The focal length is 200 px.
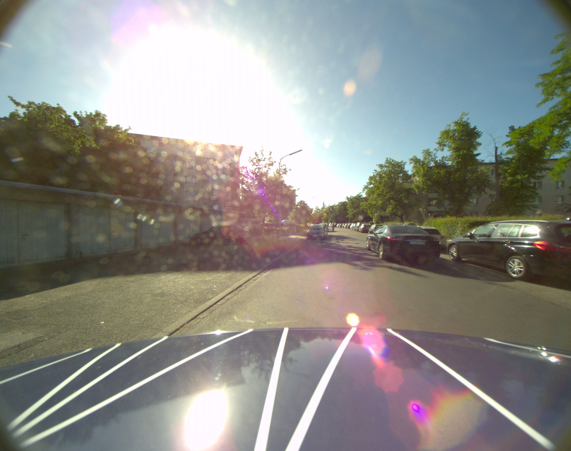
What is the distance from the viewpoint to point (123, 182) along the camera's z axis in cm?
2243

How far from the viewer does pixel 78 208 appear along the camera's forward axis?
27.8 ft

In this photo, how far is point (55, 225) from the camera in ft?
25.6

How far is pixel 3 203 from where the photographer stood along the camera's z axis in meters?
6.51

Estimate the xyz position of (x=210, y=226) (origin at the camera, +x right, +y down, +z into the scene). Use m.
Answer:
(-6.75, -0.13, 17.78)

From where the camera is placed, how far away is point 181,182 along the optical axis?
117 feet

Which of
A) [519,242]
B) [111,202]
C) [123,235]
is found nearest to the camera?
[519,242]

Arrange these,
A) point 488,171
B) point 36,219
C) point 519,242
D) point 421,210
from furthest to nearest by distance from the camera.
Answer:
point 421,210 > point 488,171 > point 36,219 > point 519,242

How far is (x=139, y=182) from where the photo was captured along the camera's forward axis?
33607mm

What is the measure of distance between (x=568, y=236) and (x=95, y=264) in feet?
47.8

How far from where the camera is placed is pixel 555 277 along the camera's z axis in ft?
14.9

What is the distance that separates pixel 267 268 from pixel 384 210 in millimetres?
43531

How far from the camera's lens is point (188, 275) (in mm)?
6417

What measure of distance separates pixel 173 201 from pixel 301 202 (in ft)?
88.7

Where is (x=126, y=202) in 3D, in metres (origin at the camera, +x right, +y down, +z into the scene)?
(-7.72, -1.20, 9.71)

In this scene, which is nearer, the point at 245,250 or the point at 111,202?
the point at 111,202

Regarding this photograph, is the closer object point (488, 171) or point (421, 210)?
point (488, 171)

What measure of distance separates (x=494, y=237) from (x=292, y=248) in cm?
931

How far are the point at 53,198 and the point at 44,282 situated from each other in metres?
3.66

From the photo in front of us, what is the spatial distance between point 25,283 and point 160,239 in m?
6.92

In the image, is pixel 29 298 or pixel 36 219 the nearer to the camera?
pixel 29 298

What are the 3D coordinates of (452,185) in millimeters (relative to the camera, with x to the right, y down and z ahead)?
(27461, -7036, 33135)

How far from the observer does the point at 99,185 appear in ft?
59.9
